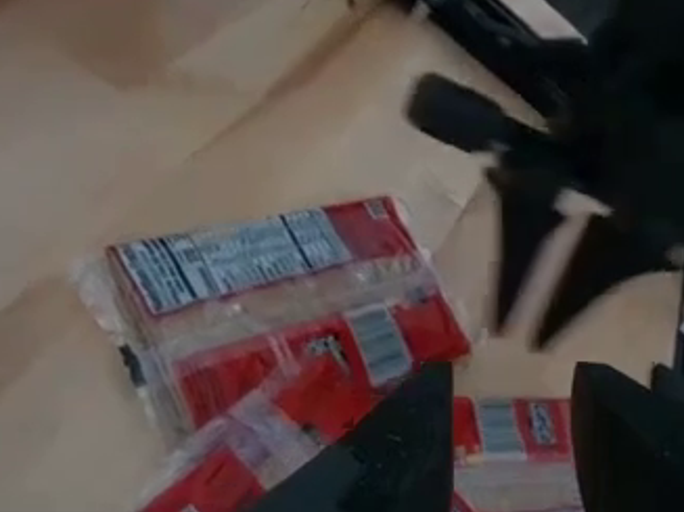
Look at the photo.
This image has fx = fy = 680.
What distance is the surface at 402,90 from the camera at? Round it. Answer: Approx. 49 cm.
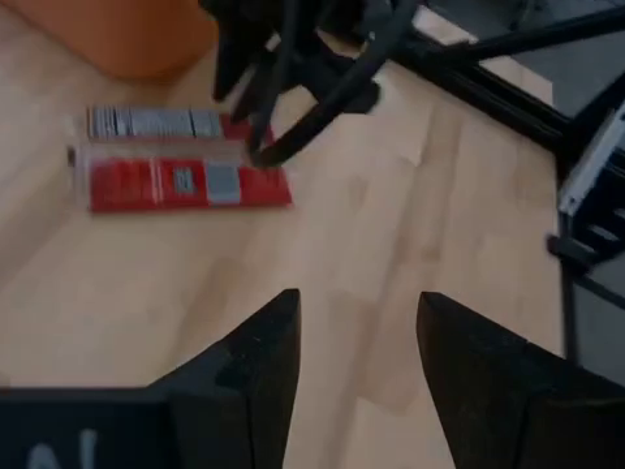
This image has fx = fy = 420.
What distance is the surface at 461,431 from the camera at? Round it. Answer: Approx. 8 cm.
